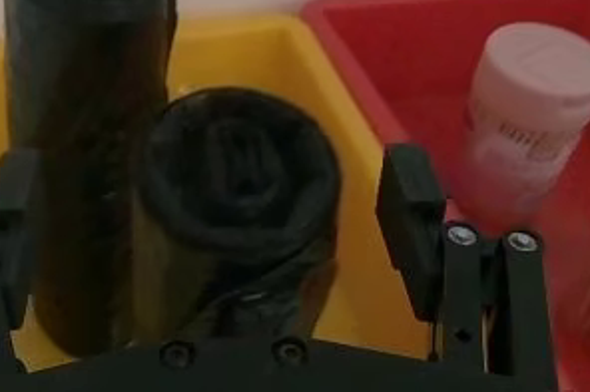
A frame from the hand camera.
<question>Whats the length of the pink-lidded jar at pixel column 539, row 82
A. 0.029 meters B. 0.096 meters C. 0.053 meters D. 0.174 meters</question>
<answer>B.</answer>
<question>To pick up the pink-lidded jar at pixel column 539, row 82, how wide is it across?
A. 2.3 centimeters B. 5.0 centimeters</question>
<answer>B.</answer>
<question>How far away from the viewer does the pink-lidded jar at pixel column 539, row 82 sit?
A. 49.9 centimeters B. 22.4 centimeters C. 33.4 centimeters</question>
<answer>C.</answer>
